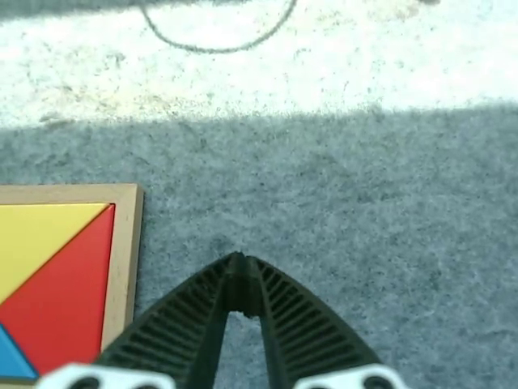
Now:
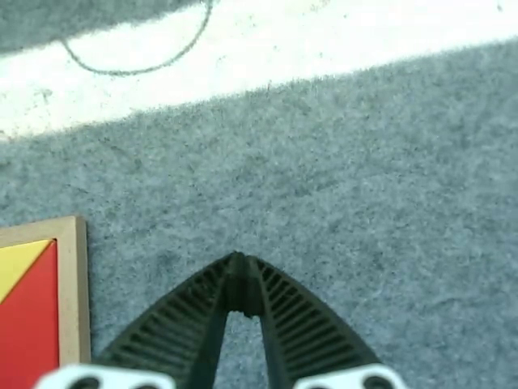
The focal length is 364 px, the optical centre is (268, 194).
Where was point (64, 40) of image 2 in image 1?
[143, 8]
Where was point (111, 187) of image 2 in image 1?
[173, 162]
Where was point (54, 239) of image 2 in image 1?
[112, 204]
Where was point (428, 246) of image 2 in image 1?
[487, 274]
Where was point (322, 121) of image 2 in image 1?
[395, 131]
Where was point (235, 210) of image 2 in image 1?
[296, 205]
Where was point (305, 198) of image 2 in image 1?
[367, 206]
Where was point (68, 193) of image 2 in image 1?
[129, 160]
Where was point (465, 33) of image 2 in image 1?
out of view
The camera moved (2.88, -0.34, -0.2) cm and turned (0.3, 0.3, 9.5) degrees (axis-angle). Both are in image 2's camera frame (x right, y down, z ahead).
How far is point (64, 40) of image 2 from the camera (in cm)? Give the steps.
Match in image 1: (143, 8)
Lens distortion: small
With the camera's turn undone = (143, 8) rotated by (-0.3, -0.3, -9.5) degrees = (112, 33)
Shift in x = 112 − 64 = 48 px
Pixels from centre = 112 − 268 = -156 px
Depth = (focal length × move right − pixels from centre × move ahead) / shift = (364 × 2.88 − (-156) × (-0.2)) / 48 = (1048.32 − 31.2) / 48 = 1017.12 / 48 = 21.2 cm
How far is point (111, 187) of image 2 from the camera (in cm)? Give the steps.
Match in image 1: (173, 162)
Lens distortion: small
With the camera's turn undone = (173, 162) rotated by (-0.3, -0.3, -9.5) degrees = (167, 180)
Shift in x = 167 − 111 = 56 px
Pixels from centre = 167 − 268 = -101 px
Depth = (focal length × move right − pixels from centre × move ahead) / shift = (364 × 2.88 − (-101) × (-0.2)) / 56 = (1048.32 − 20.2) / 56 = 1028.12 / 56 = 18.4 cm
